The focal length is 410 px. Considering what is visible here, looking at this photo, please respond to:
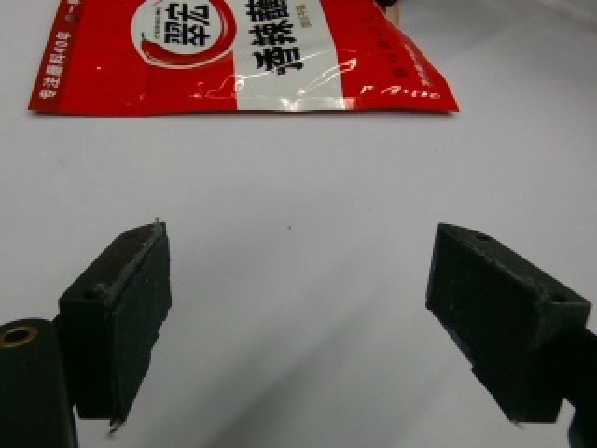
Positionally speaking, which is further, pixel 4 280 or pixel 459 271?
pixel 4 280

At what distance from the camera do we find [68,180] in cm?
17.0

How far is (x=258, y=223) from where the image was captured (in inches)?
6.84

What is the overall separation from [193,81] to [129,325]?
0.17m

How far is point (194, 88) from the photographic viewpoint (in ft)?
0.70

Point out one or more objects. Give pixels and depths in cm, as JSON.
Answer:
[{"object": "packet", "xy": [243, 56], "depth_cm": 23.0}]

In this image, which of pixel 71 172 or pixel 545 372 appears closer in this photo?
pixel 545 372

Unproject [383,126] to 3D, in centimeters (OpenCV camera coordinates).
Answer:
(4.5, -5.3, 22.4)

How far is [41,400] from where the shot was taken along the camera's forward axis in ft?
0.16

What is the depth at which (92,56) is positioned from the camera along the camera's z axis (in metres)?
0.21

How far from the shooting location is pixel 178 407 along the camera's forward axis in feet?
0.42

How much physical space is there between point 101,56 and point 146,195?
0.10 metres

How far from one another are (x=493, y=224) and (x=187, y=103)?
0.16 m

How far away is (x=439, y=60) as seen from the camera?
0.27 m

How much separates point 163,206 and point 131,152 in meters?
0.04

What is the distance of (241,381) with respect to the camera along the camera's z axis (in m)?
0.14

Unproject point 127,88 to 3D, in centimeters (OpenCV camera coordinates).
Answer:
(-9.0, -7.1, 20.5)

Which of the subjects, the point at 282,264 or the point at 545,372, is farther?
the point at 282,264
